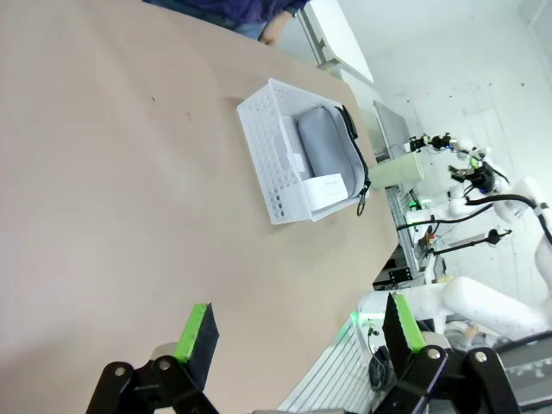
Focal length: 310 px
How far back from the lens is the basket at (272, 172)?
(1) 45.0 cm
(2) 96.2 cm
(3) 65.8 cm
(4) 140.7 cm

1

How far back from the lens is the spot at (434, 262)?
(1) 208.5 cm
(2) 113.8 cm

1

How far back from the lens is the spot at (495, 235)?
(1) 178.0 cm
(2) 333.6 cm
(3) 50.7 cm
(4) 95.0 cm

1

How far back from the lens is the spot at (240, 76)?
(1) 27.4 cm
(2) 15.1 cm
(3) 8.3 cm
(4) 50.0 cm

4

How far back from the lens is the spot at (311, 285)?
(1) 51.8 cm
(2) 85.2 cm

1

